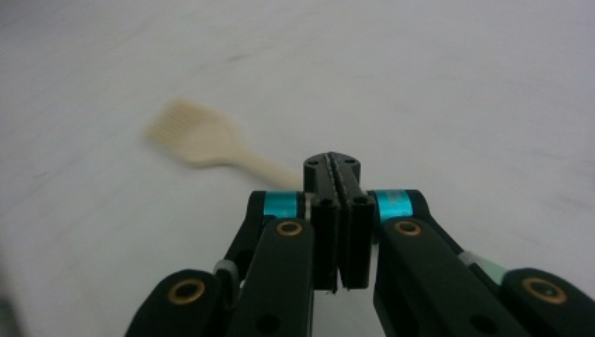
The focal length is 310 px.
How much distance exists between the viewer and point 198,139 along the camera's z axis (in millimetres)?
160

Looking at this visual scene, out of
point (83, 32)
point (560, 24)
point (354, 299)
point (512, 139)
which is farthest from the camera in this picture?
point (83, 32)

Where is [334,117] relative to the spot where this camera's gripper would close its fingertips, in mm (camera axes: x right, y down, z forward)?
(10, -32, 43)

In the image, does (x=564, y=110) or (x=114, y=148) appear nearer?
(x=564, y=110)

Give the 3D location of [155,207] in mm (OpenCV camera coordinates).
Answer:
(-67, 19, 144)

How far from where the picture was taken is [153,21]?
0.729ft

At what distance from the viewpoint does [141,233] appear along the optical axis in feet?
0.45

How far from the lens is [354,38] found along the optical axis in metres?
0.18

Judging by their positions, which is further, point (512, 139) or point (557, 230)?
point (512, 139)

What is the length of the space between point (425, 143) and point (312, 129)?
54 mm

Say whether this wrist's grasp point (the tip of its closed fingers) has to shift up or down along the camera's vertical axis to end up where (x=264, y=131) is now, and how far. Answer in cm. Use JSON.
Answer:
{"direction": "up", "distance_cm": 2.5}

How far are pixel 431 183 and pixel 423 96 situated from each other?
0.05 m

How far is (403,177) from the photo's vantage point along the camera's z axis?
5.24 inches

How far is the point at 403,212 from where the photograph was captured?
7.7 centimetres

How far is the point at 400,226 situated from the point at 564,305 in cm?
3.0

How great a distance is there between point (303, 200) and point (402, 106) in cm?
9.5

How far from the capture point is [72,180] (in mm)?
159

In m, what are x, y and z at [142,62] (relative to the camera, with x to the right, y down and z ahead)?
(-0.102, -0.070, 0.200)

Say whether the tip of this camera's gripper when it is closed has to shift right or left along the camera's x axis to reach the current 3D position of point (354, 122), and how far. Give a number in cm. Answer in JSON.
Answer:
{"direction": "right", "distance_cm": 1.9}

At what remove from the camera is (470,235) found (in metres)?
0.12

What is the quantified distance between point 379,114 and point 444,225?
0.200ft

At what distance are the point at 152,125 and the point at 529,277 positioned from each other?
175 mm

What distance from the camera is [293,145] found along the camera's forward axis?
0.15m

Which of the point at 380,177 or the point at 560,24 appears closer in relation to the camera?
the point at 380,177

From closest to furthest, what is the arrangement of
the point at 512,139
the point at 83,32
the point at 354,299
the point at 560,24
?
the point at 354,299, the point at 512,139, the point at 560,24, the point at 83,32

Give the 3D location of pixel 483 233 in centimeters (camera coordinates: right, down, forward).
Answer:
(7.2, 2.5, 11.7)

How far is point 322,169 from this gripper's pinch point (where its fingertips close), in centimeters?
2.0
